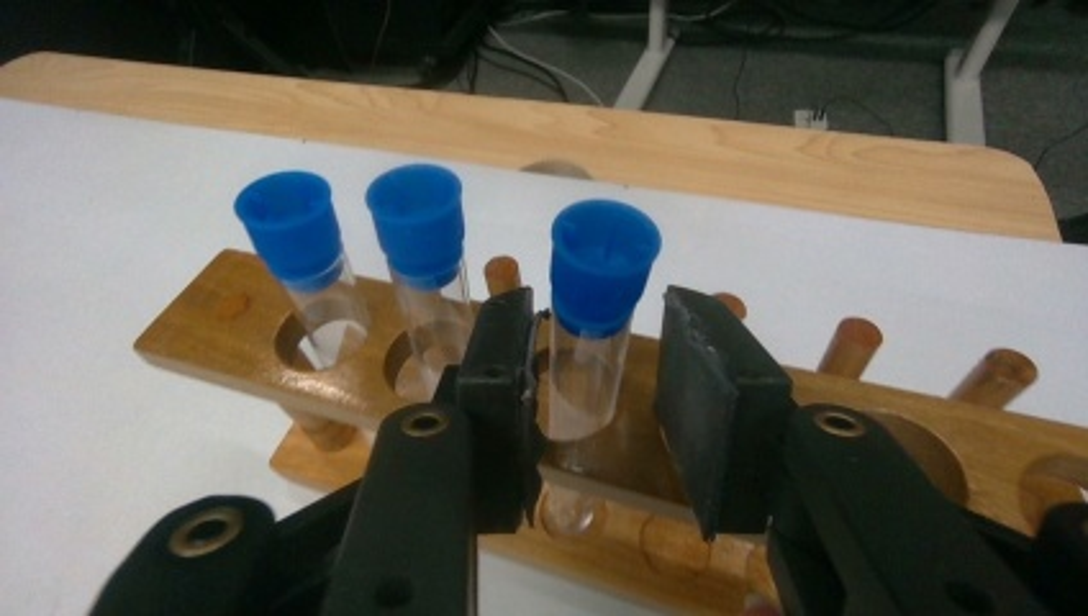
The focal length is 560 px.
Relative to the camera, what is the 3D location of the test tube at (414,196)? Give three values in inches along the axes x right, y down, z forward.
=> [-0.9, -0.7, 3.8]
